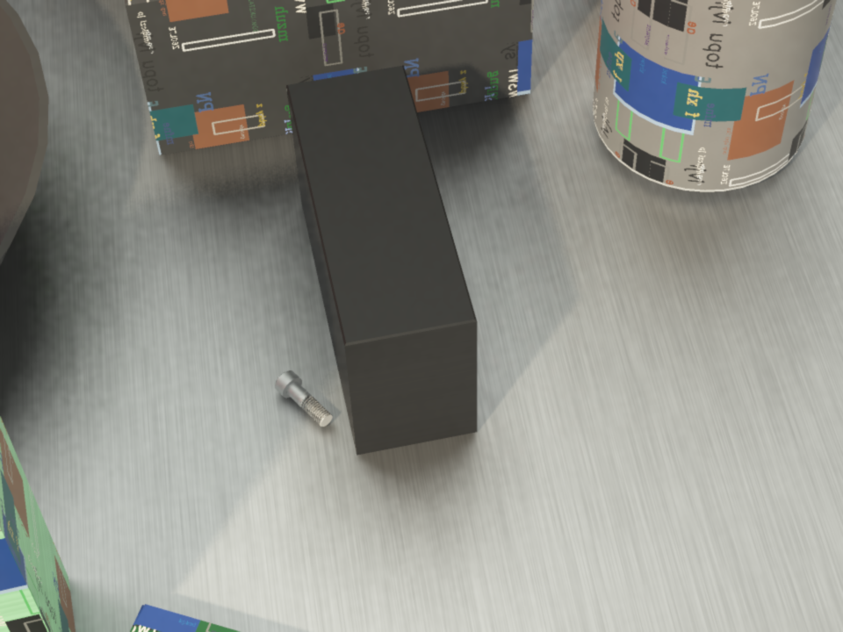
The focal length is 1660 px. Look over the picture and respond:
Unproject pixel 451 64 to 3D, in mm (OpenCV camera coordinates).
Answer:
(10, -86, 569)

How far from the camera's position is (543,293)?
53.7cm

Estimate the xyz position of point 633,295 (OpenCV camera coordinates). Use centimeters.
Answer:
(6.9, -0.7, 53.5)

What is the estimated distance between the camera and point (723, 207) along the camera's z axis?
55.6cm

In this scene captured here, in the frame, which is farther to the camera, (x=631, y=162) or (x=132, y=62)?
(x=132, y=62)

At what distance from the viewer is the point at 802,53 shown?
515 mm

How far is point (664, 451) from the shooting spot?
0.500 m

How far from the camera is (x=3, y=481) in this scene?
15.43 inches

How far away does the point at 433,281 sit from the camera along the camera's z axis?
46.7cm

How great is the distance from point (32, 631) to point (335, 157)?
167 mm

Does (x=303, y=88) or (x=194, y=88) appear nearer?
(x=303, y=88)

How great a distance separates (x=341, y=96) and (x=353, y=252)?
0.062 m

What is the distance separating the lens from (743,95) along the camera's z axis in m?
0.518

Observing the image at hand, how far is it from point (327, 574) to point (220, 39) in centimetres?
18.0

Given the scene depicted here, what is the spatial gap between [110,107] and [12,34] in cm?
4.9

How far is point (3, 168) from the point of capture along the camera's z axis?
0.557 metres
